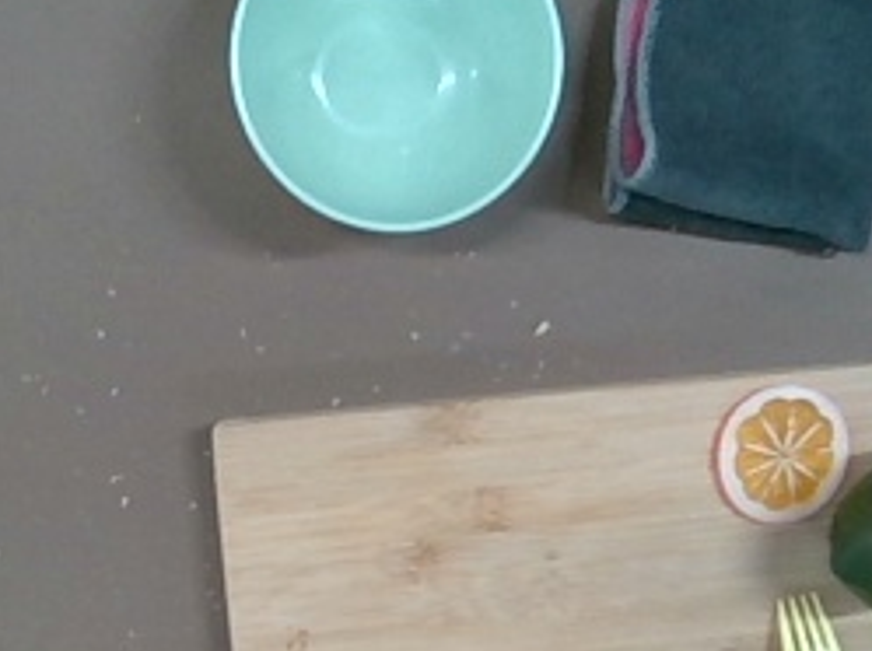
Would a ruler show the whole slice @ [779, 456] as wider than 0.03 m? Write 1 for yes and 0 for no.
1
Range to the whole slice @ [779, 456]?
Its depth is about 0.559 m.
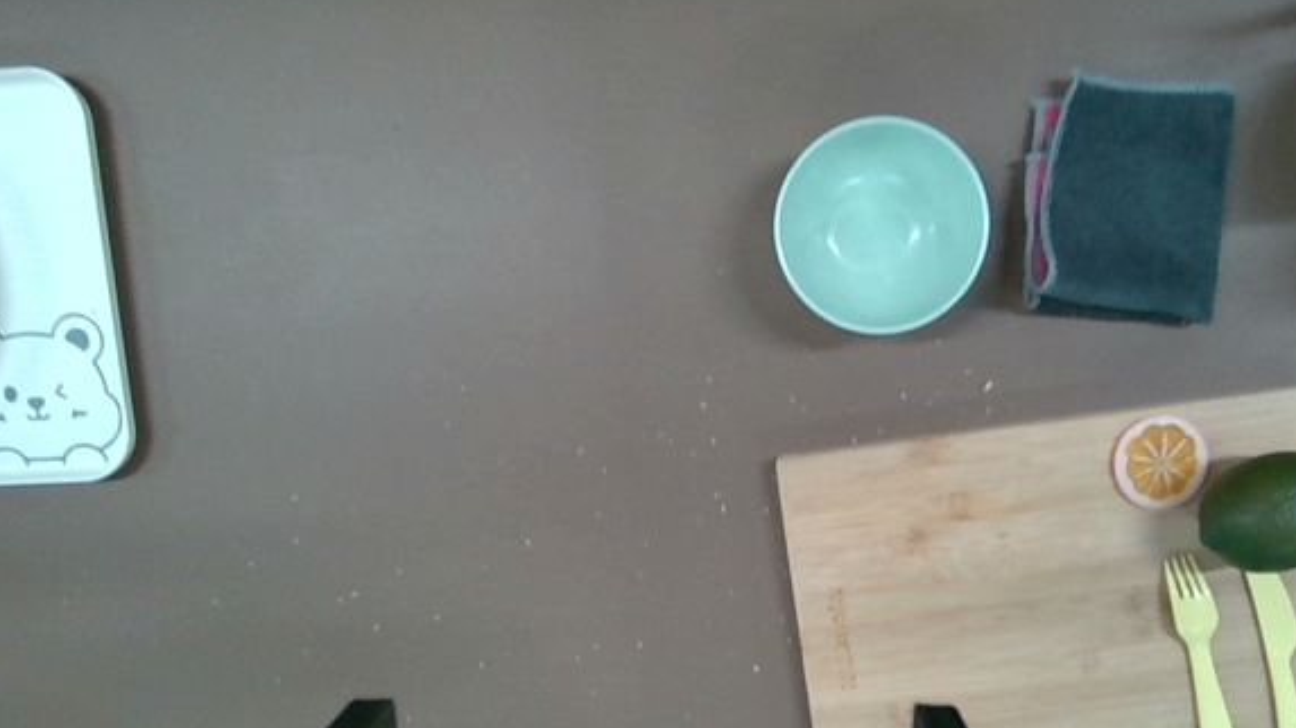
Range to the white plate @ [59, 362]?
Its depth is about 0.582 m.
